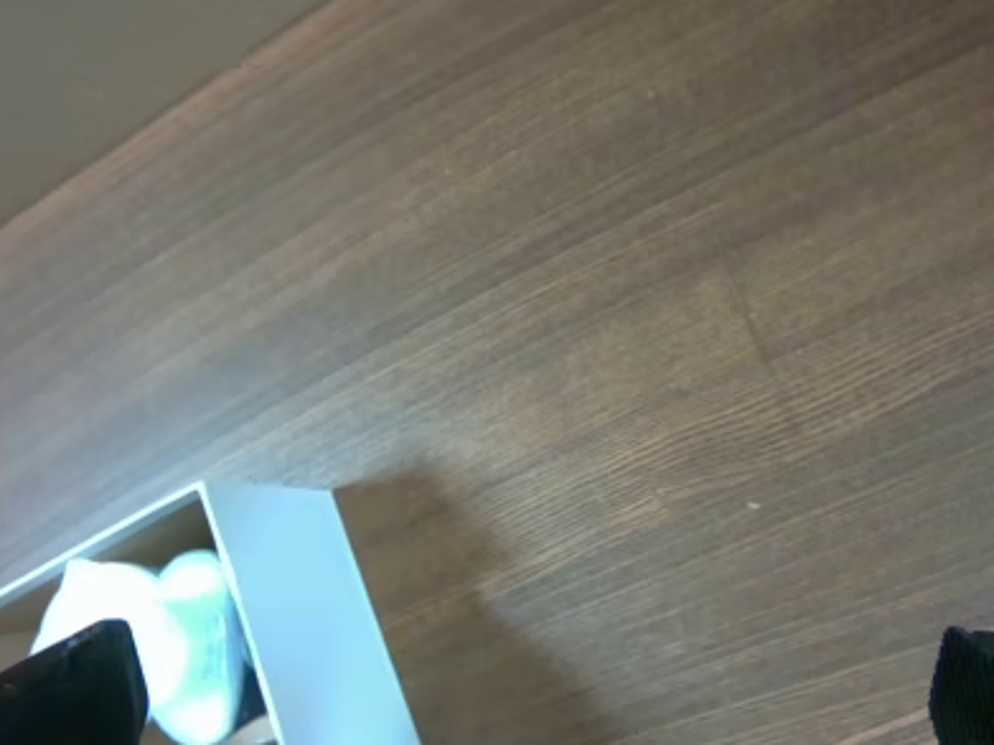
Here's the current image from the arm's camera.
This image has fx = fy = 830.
<question>tcp to the box located at (339, 723) along the approach axis, how far
[a] 19.3 centimetres
[b] 34.4 centimetres</question>
<answer>[a]</answer>
<question>What is the two-direction offset between the gripper axis and the box located at (339, 723)?
[a] right by 9.9 centimetres, up by 22.7 centimetres
[b] left by 9.9 centimetres, up by 22.7 centimetres
[c] right by 9.9 centimetres, down by 22.7 centimetres
[d] left by 9.9 centimetres, down by 22.7 centimetres</question>
<answer>[d]</answer>
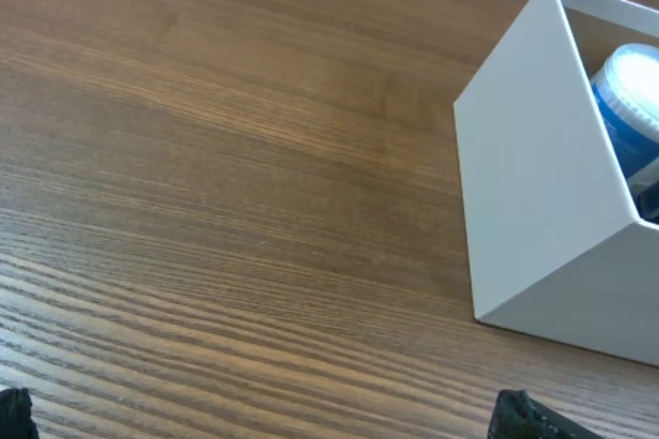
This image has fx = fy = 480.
<question>tcp to the box located at (593, 280) along the approach axis, how far
[a] 11.2 centimetres
[b] 6.1 centimetres
[c] 20.6 centimetres</question>
<answer>[a]</answer>
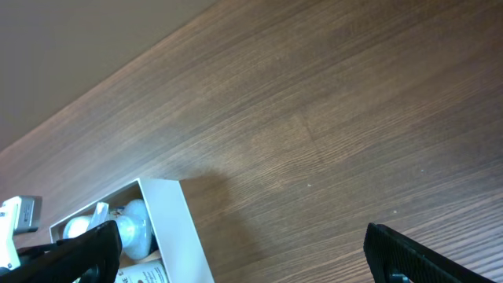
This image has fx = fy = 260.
<question>tcp to the box located at (181, 252) along the approach axis, how far
[a] 29.0 centimetres
[b] 43.7 centimetres
[c] 19.3 centimetres
[d] 12.8 centimetres</question>
<answer>[c]</answer>
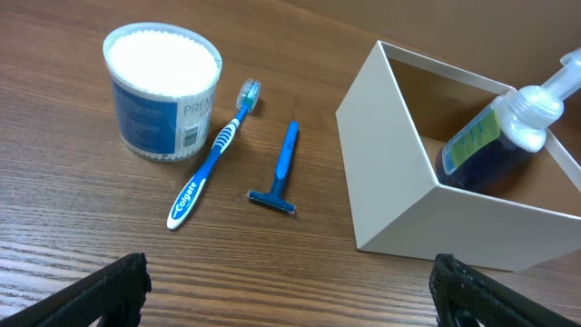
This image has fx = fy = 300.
<question>tcp to the box located at (507, 228) along the approach axis, how far
[a] 11.0 centimetres
[b] 5.2 centimetres</question>
<answer>[a]</answer>
